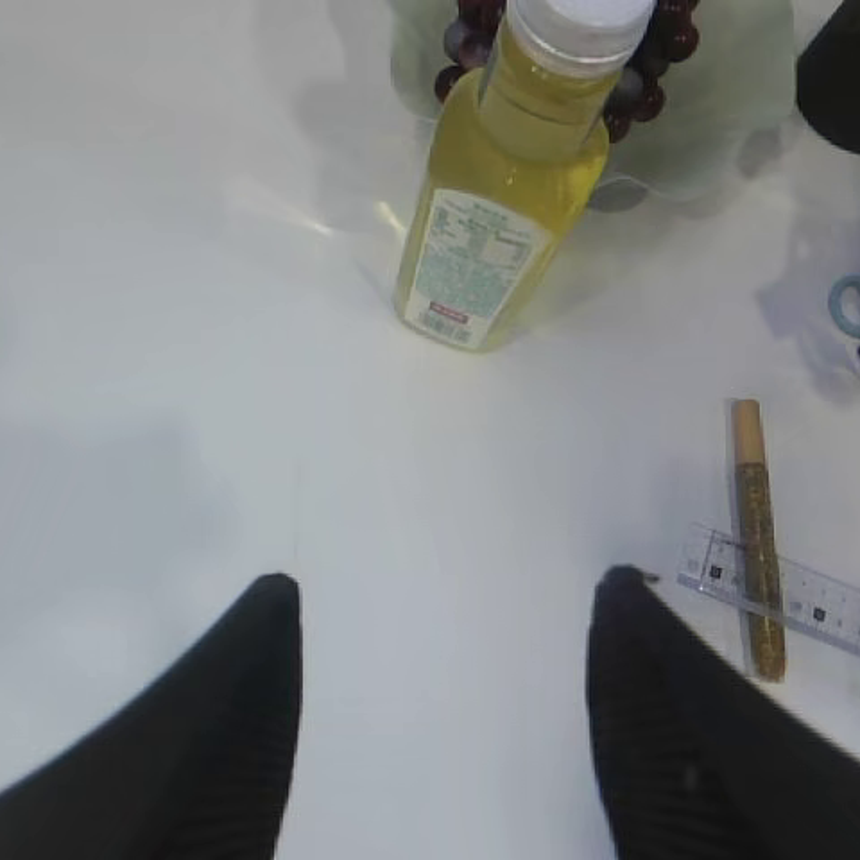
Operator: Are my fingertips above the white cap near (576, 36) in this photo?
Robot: No.
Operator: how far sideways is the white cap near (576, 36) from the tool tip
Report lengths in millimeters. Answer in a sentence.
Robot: To line the gripper up with the white cap near (576, 36), it needs to move 37 mm to the right.
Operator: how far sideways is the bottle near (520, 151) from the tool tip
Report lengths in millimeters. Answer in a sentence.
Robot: To line the gripper up with the bottle near (520, 151), it needs to move 26 mm to the right.
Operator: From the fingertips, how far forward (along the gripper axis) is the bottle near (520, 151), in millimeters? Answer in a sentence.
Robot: For the fingertips to be even with the bottle near (520, 151), the arm must advance 201 mm.
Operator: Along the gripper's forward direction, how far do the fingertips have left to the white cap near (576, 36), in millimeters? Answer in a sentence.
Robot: In the pointing direction, the distance still to close between the jaws and the white cap near (576, 36) is 166 mm.
